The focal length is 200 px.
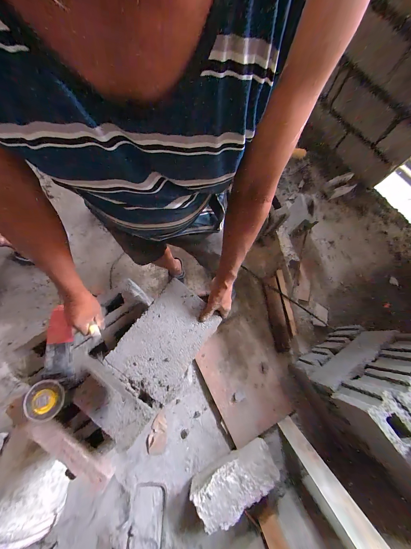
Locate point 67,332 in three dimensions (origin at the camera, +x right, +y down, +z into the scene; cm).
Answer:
(-40.1, 16.9, 59.0)

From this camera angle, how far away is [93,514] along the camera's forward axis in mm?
1092

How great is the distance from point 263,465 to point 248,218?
1.113 m

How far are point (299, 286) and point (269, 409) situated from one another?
715 millimetres

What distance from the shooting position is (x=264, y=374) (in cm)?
114.2

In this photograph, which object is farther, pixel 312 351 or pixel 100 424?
pixel 312 351

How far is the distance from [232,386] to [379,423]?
63.1cm

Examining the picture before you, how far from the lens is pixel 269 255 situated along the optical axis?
1.321m

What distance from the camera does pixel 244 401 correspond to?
108.3 centimetres

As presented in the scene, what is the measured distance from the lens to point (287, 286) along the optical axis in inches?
50.27

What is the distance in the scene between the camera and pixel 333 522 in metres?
0.797

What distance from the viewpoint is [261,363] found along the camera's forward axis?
1.161m

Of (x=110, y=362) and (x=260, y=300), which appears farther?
(x=260, y=300)

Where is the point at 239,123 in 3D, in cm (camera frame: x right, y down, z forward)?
(3.5, -15.8, 21.2)

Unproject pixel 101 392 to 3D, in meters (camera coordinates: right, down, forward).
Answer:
(-0.264, 0.298, 0.513)

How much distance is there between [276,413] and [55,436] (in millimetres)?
997

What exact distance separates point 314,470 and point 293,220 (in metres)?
1.259

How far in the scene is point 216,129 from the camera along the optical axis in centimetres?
21.2

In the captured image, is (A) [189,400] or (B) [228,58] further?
(A) [189,400]

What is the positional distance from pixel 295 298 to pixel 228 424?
79.6cm

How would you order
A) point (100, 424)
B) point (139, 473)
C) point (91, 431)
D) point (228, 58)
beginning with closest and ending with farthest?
point (228, 58) < point (100, 424) < point (91, 431) < point (139, 473)

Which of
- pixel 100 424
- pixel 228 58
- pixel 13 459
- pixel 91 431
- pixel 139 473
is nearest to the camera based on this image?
pixel 228 58

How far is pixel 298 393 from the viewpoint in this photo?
1.081 metres
